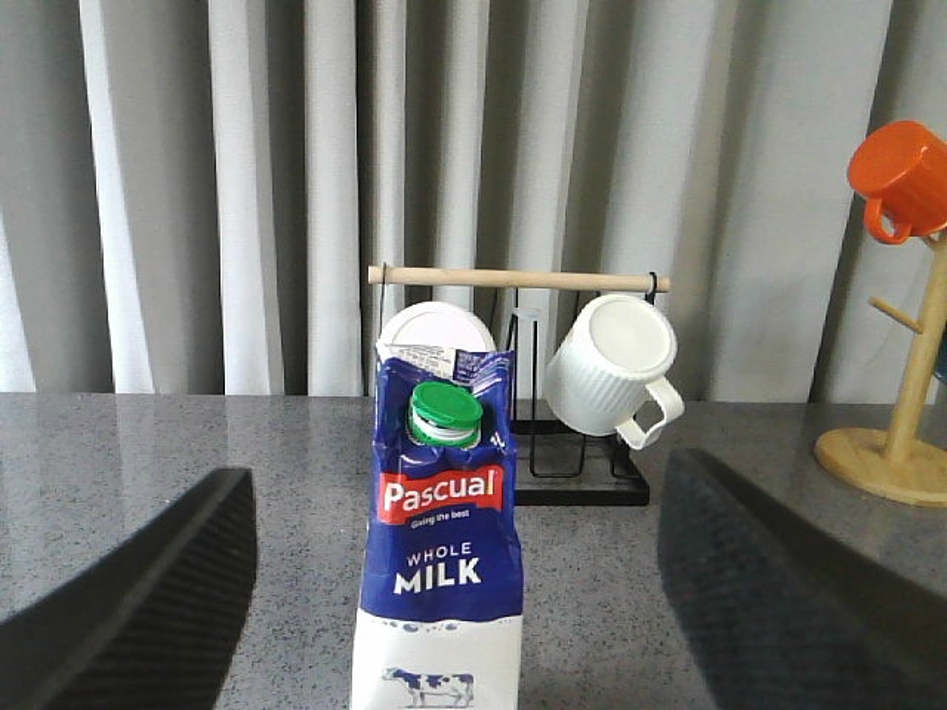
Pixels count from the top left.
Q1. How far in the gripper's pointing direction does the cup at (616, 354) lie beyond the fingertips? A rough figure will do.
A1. ~0.39 meters

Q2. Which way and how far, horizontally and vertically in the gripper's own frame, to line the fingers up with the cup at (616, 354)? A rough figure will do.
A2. right 0.11 meters and down 0.13 meters

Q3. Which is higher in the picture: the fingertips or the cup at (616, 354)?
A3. the cup at (616, 354)

